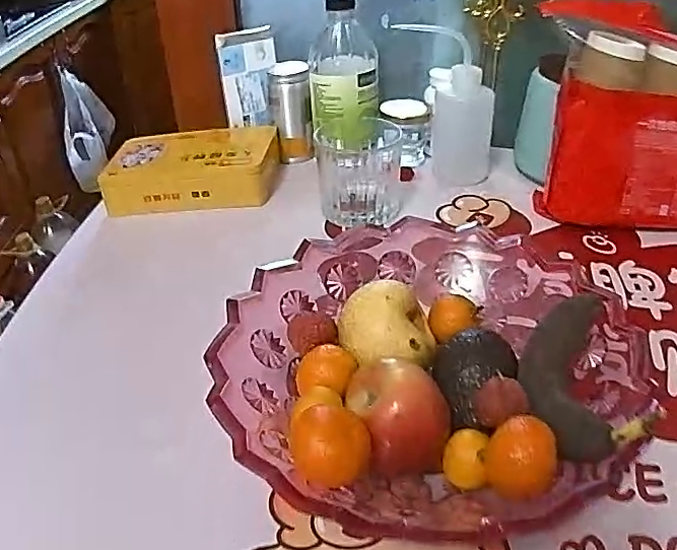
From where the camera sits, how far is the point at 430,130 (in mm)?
660

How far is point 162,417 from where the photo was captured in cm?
42.8

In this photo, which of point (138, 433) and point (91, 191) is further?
point (91, 191)

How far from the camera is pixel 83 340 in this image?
503 mm

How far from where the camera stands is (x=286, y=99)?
2.224 ft

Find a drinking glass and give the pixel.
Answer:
(357, 187)

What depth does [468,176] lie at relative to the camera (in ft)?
2.176

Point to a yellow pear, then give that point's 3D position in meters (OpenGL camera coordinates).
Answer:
[382,321], at (0.028, -0.029, -0.396)

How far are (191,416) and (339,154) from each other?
297 millimetres

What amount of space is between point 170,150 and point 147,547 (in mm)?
449

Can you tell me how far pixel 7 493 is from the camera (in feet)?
1.252

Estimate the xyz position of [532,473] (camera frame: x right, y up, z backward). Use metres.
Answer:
(0.101, -0.100, -0.301)

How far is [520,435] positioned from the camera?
31.0cm

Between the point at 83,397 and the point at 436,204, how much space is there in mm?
383

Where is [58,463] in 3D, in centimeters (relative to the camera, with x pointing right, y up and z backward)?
(-20.3, -12.2, -40.1)

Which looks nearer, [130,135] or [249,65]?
[249,65]

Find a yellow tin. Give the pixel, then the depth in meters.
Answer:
[187,173], 0.630 meters

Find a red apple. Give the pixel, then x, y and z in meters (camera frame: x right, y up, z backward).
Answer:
[396,412], at (0.032, -0.076, -0.341)

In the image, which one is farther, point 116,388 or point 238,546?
point 116,388

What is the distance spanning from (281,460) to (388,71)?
53.9 centimetres

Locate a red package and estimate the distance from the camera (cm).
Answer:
[671, 158], 54.4 cm

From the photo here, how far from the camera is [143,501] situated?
371 mm

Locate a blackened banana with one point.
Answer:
(560,375)
